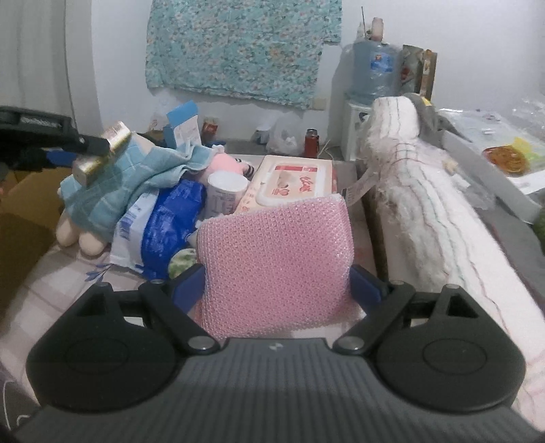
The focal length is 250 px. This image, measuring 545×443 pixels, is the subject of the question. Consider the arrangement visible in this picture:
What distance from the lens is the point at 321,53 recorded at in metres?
1.405

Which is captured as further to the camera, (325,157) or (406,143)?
(325,157)

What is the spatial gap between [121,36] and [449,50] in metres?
2.190

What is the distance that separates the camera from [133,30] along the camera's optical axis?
1225 millimetres

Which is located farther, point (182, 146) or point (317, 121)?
point (317, 121)

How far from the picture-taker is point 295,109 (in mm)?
1653

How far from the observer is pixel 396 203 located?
0.682 feet

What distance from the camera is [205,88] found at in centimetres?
160.6

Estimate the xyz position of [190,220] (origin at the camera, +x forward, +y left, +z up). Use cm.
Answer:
(28.8, 10.3, -1.1)

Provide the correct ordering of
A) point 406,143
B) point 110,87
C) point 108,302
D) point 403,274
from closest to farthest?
point 108,302
point 403,274
point 406,143
point 110,87

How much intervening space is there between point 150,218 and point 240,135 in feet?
5.482

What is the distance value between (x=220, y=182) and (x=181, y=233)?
0.248 ft

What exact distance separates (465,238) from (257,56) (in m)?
1.690

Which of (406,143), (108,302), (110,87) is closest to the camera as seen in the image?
(108,302)

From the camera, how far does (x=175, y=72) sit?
1.540 meters

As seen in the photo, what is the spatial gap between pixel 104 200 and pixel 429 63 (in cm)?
167.1

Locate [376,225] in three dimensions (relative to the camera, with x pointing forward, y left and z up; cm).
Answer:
(31.9, -13.0, -1.9)

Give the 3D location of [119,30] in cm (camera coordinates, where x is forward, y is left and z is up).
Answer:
(110.1, 103.5, 118.3)

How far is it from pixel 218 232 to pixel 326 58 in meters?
1.667

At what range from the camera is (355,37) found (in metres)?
1.297

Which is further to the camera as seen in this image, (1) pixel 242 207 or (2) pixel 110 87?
(2) pixel 110 87

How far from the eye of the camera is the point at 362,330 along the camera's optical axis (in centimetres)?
6.2

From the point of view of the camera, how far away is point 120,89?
1319mm
